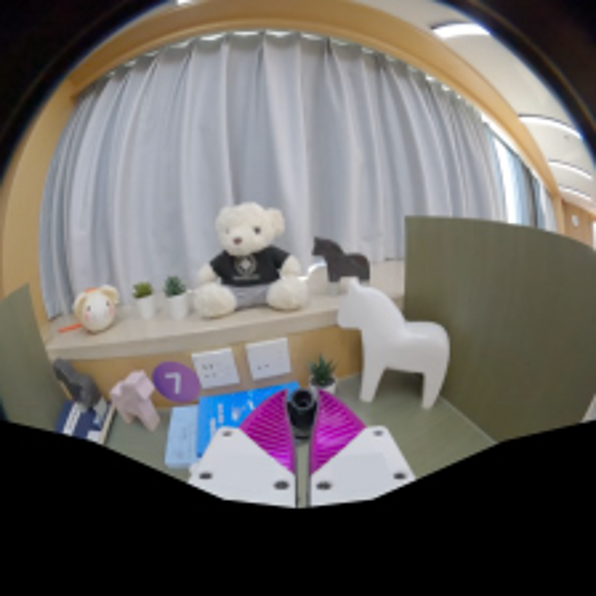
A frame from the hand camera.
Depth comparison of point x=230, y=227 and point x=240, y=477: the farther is point x=230, y=227.
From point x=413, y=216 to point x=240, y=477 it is five hundred thirty-six millimetres.
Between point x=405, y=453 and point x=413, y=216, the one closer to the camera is point x=405, y=453.
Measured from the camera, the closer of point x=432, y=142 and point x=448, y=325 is point x=448, y=325.
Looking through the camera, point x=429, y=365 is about three hundred seventy-seven millimetres away.
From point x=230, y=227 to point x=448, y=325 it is five hundred four millimetres.
